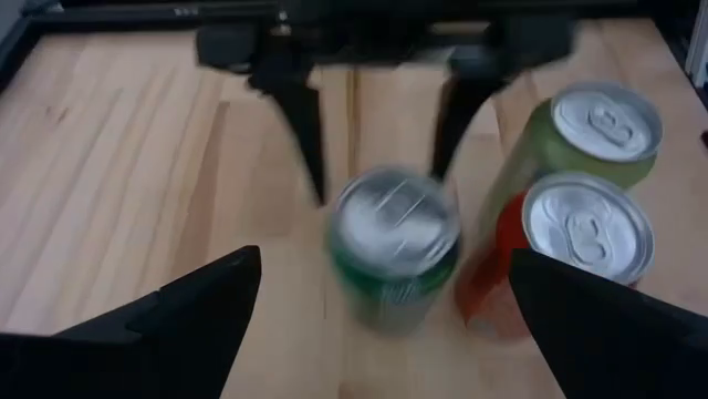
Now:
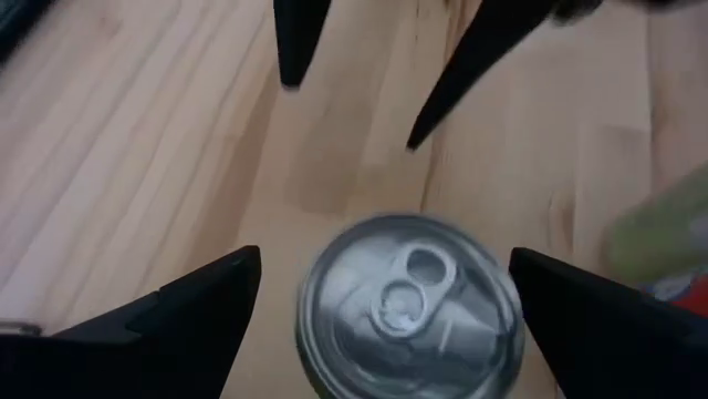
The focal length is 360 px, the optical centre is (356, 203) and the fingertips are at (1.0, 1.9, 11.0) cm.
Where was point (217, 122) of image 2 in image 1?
[170, 181]
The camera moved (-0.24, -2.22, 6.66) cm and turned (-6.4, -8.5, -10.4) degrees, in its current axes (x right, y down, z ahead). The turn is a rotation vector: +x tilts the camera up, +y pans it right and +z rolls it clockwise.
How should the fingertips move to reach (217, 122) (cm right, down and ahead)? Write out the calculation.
In image 1: (170, 181)
Lens distortion: small
Corrected for the turn = (170, 181) rotated by (6.4, 8.5, 10.4) degrees = (241, 116)
Shift in x = 241 − 217 = 24 px
Pixels from centre = 241 − 356 = -115 px
Depth = (focal length × move right − pixels from centre × move ahead) ÷ shift = (360 × (-0.24) − (-115) × 6.66) ÷ 24 = (-86.4 − (-765.9)) ÷ 24 = 679.5 ÷ 24 = 28.3 cm
Right of the camera ≈ -11.1 cm
Down from the camera ≈ -6.4 cm
Offset = (right, down, depth) − fingertips = (-11.1, -6.4, 28.3) − (1.0, 1.9, 11.0) = (-12.1, -8.3, 17.3) cm
If I closed now, would that point be between the fingertips? no
